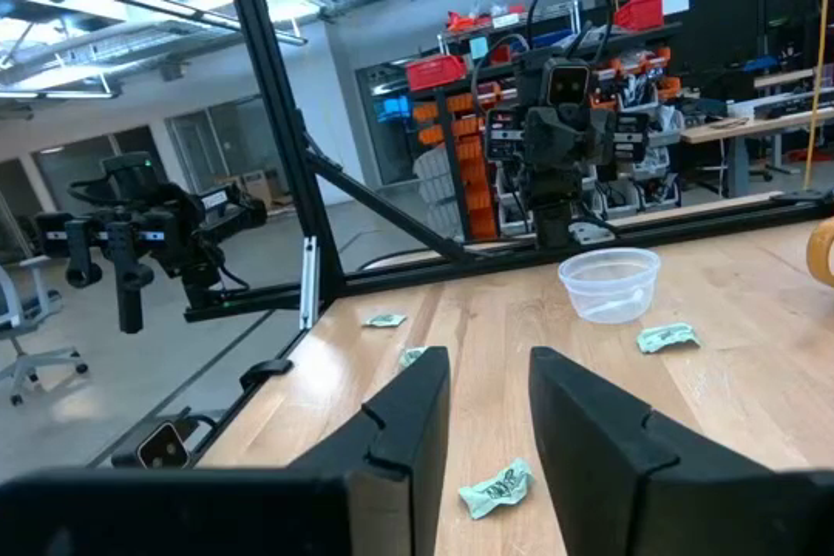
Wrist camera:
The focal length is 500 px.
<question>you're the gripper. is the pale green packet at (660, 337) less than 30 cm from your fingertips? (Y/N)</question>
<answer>N</answer>
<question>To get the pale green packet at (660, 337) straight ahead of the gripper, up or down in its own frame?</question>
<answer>down</answer>
